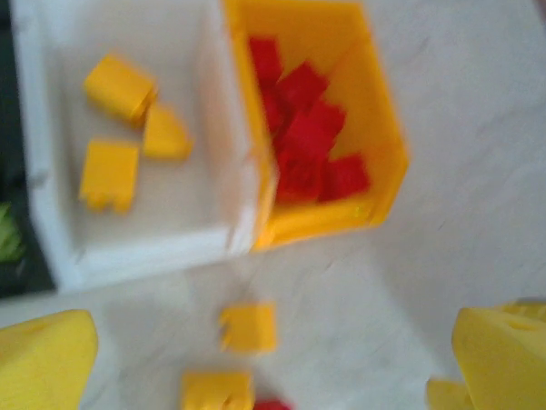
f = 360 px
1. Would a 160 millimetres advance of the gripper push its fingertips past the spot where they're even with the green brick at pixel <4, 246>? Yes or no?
Yes.
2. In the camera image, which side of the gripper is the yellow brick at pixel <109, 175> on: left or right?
Left.
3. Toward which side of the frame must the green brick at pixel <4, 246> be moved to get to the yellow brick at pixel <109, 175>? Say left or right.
Right.
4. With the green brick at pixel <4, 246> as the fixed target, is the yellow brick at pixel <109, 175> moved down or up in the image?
Down.
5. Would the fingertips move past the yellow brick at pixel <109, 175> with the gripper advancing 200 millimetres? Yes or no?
Yes.
